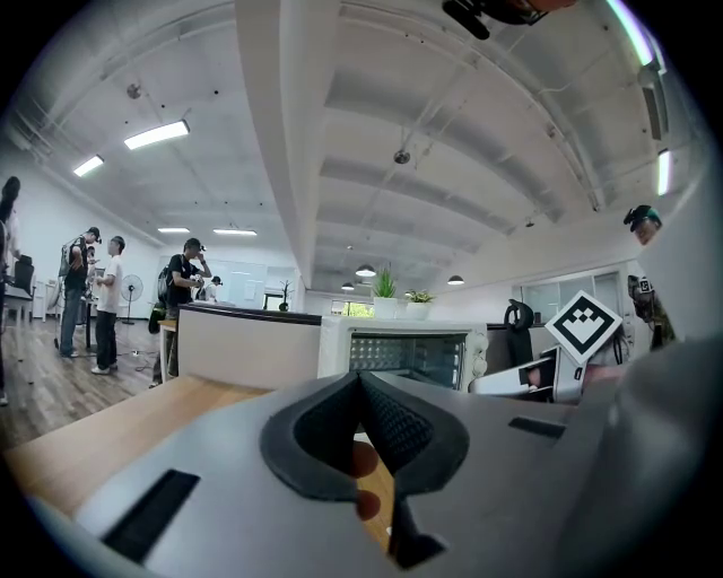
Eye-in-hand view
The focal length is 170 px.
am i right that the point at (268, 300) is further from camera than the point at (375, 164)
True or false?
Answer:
true
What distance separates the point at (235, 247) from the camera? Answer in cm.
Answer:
roughly 447 cm
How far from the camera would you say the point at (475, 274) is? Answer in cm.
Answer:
roughly 506 cm
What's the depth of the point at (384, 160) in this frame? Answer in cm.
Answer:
roughly 263 cm
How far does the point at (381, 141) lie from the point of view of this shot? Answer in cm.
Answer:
roughly 223 cm
